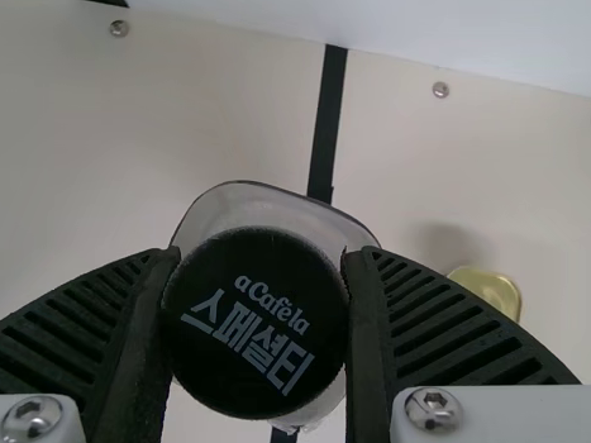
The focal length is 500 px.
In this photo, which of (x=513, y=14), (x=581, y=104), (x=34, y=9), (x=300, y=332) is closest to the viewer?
(x=300, y=332)

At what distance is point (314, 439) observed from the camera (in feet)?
1.129

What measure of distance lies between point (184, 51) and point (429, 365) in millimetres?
358

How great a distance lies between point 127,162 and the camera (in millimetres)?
364

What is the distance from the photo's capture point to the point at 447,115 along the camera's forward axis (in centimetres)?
39.9

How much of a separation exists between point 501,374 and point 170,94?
1.140 feet

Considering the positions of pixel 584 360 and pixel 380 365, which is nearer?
pixel 380 365

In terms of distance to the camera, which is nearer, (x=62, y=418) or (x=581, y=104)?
(x=62, y=418)

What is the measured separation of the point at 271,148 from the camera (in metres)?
0.378

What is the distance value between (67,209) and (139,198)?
5.1cm

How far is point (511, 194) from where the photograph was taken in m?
0.394

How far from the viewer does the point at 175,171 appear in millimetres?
366

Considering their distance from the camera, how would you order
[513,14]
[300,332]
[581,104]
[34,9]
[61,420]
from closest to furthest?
1. [61,420]
2. [300,332]
3. [513,14]
4. [34,9]
5. [581,104]

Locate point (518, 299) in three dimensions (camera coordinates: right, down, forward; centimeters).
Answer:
(14.8, 5.2, 32.9)

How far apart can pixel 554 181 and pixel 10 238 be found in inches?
16.35

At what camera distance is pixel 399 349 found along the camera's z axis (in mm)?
83

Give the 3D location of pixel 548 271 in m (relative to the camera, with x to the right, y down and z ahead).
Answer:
(0.199, 0.039, 0.387)

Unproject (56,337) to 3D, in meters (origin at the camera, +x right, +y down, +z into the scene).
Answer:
(-0.042, 0.020, 0.087)

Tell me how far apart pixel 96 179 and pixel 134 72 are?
86 mm

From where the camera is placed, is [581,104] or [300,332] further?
[581,104]

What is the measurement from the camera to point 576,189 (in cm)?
40.2

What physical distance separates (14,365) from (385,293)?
6.7cm

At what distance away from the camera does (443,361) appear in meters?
0.079
